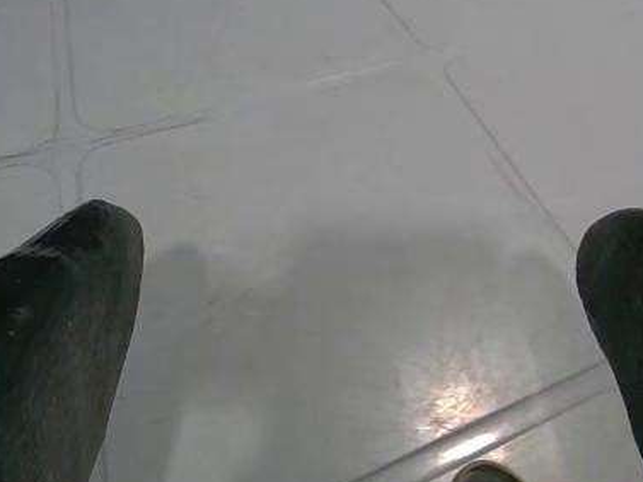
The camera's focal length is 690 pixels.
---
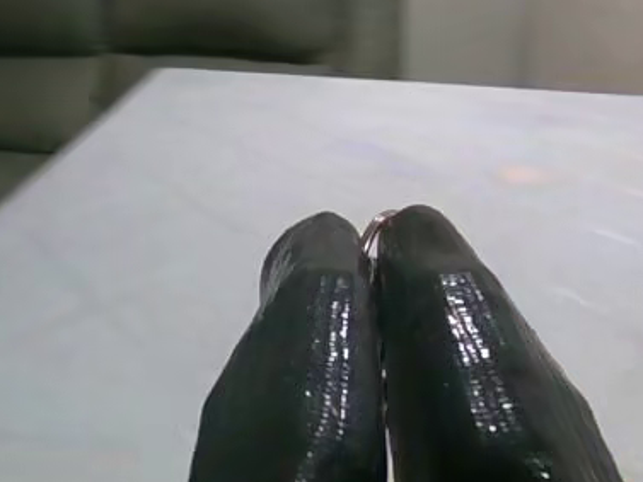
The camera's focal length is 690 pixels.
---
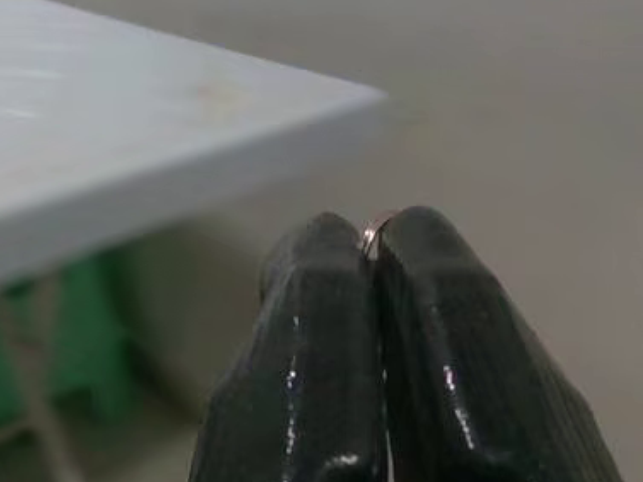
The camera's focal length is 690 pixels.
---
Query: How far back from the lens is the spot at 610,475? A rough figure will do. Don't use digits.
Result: sixty-two millimetres
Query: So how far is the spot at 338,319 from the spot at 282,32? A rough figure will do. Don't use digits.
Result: seven hundred eighty-six millimetres
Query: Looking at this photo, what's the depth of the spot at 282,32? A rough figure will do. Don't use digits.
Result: eight hundred eleven millimetres
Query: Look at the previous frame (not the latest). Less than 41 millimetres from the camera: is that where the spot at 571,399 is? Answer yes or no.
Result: no
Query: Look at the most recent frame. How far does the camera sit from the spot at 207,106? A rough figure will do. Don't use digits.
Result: five hundred forty-eight millimetres
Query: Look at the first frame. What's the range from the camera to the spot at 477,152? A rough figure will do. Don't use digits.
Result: one hundred ninety-four millimetres
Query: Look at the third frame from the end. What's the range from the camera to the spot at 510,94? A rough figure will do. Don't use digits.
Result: two hundred seventeen millimetres
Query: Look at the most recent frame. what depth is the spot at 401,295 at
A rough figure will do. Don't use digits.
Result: seventy-five millimetres
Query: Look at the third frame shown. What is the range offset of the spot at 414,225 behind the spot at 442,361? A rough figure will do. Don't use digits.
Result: twenty-four millimetres
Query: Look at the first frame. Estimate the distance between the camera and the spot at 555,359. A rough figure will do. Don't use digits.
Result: one hundred forty-six millimetres
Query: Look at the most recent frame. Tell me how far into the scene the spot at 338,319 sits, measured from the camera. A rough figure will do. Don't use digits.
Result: seventy millimetres
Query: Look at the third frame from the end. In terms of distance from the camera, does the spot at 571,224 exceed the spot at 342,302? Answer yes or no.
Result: yes
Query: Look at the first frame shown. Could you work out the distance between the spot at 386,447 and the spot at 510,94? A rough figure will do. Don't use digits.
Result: one hundred thirty millimetres
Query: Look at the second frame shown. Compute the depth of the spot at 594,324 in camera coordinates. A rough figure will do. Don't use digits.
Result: three hundred sixty-seven millimetres
